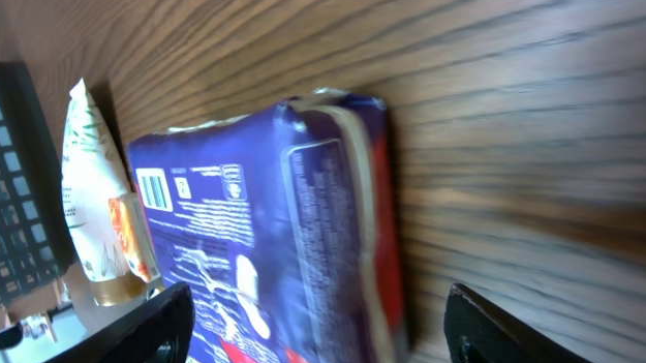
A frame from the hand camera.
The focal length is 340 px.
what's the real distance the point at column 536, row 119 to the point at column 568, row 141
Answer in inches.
approximately 0.4 inches
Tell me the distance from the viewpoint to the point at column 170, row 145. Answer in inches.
approximately 5.1 inches
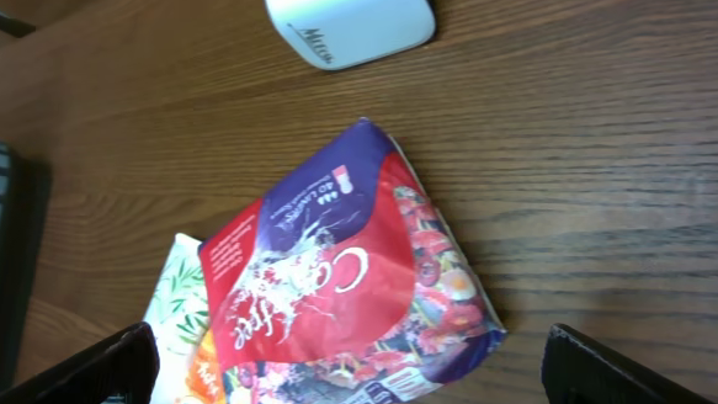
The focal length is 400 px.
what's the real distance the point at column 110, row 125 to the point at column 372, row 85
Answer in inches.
approximately 12.9 inches
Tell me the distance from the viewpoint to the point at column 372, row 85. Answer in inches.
approximately 10.0 inches
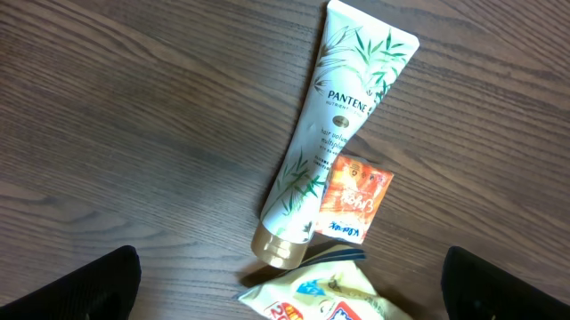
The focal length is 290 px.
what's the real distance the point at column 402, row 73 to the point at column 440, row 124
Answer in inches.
approximately 2.5 inches
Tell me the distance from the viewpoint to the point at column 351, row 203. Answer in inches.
approximately 9.9 inches
